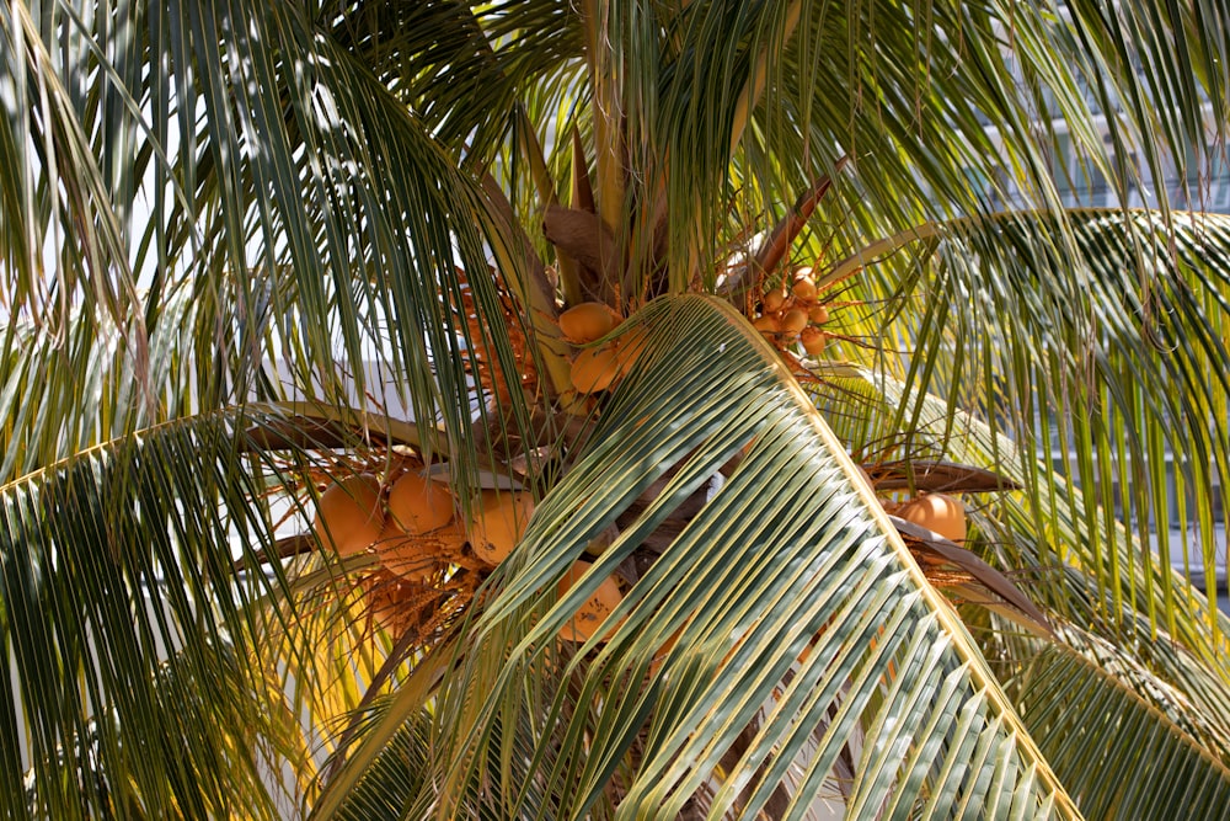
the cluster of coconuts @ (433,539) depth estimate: 460.6cm.
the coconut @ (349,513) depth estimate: 461.0cm.
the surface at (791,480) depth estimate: 350.3cm.
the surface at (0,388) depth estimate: 533.4cm.
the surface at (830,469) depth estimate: 352.0cm.
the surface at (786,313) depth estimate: 486.5cm.
